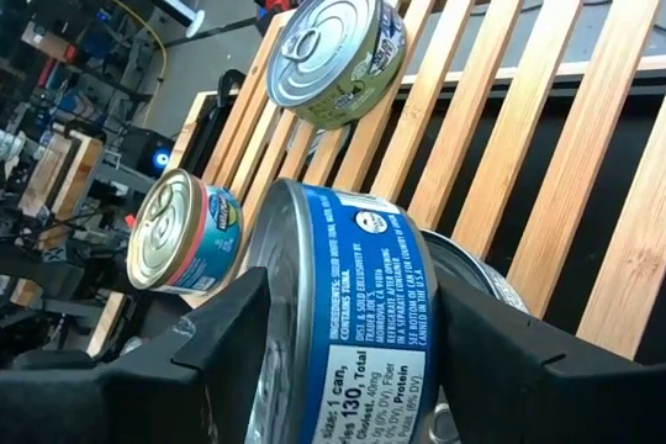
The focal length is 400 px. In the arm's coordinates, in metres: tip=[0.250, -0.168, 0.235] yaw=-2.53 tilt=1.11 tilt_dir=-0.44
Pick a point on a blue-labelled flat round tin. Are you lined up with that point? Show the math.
Blue-labelled flat round tin: pixel (334, 308)
Where the gripper would land if lowered straight down: (353, 286)
Error right in the picture ≈ 0.012 m (measured in the arm's xy plane; from this camera angle, the point appears left of the landing spot)
Error up in the picture ≈ -0.014 m
Picture right, in the arm's axes = (cos(yaw), sin(yaw)) = (cos(-2.53), sin(-2.53)) = (-0.819, -0.574)
Picture up, in the arm's axes = (-sin(yaw), cos(yaw)) = (0.574, -0.819)
Move = error right · picture right + error up · picture up = 0.012 · (-0.819, -0.574) + (-0.014) · (0.574, -0.819) = (-0.018, 0.005) m
New position = tip + move = (0.250, -0.168) + (-0.018, 0.005) = (0.232, -0.163) m
Length of the move = √((-0.018)² + 0.005²) = 0.019 m
Lined up (within 0.02 m)? 0.019 < 0.02, so yes
